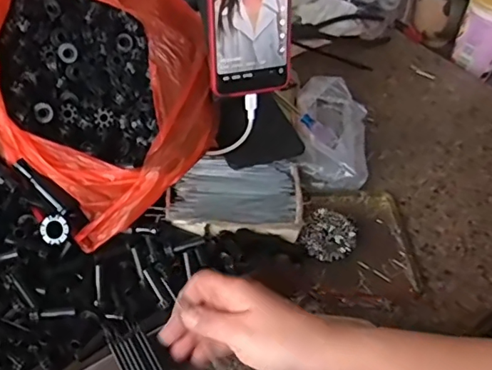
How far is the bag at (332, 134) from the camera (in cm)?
55.5
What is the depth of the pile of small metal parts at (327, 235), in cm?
49.6
